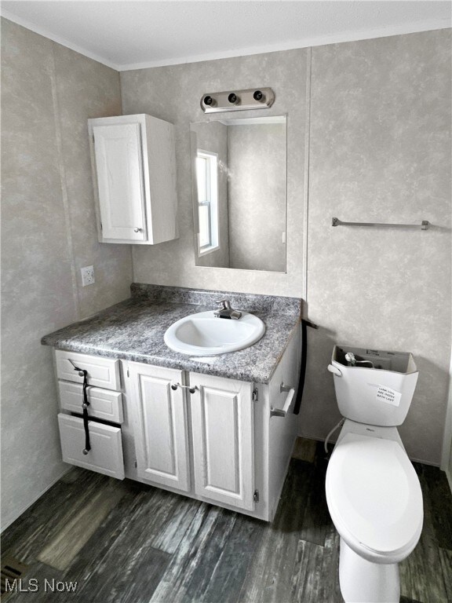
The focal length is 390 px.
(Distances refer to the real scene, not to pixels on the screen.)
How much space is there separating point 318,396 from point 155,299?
3.75 ft

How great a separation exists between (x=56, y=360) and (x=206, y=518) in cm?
102

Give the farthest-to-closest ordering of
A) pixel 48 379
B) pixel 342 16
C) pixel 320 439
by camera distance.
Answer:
1. pixel 320 439
2. pixel 48 379
3. pixel 342 16

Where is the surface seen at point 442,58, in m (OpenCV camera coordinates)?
(0.93, -1.05, 1.69)

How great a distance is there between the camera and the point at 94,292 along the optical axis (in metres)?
2.21

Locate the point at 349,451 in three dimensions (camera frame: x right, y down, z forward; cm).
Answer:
(52, 63, 164)

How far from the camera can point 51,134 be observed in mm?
1829

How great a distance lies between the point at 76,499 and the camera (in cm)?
192

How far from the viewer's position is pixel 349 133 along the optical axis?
188 centimetres

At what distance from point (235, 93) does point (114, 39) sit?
2.04ft

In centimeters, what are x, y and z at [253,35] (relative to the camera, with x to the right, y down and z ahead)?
(13, -123, 182)

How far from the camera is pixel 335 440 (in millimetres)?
2281

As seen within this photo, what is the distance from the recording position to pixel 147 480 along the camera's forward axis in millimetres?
1900

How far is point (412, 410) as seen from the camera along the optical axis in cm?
206

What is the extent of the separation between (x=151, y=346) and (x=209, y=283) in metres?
0.68

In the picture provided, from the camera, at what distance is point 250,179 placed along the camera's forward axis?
6.84 feet

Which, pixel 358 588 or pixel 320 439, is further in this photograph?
pixel 320 439

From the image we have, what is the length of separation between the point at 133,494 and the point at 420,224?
6.23ft

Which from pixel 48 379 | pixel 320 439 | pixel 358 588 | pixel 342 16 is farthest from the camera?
pixel 320 439

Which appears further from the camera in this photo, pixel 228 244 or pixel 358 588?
pixel 228 244

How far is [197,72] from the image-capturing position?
2.08 meters

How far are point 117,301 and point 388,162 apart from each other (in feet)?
5.49

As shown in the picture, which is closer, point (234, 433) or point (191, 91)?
point (234, 433)
